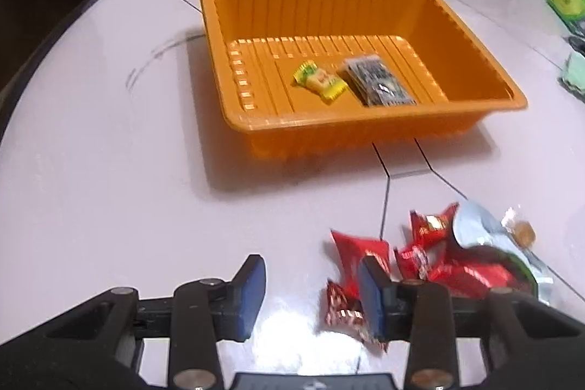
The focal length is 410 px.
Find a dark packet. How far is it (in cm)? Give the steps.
Pixel: (379, 84)
Edge pixels: (359, 99), (392, 72)
Size in pixels = sqrt((392 - 359)**2 + (99 - 72)**2) = 43 px
Physical size ~ 4.3 cm
Depth = focal length * physical size / size in pixels = 410 * 4.3 / 43 = 41.0 cm
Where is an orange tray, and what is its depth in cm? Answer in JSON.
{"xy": [483, 69], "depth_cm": 38.0}
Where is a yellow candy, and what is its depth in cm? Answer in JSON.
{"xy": [319, 81], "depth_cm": 38.0}
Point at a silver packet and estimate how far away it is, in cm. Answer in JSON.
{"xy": [480, 227], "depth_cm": 28.5}
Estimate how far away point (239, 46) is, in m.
0.412
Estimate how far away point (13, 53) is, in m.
1.352
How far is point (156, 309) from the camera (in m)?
0.090
